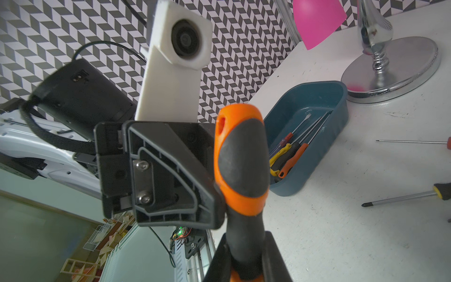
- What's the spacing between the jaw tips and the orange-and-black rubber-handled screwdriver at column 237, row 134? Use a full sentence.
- Right now, the orange-and-black rubber-handled screwdriver at column 237, row 134 is 66 millimetres from the gripper tips.
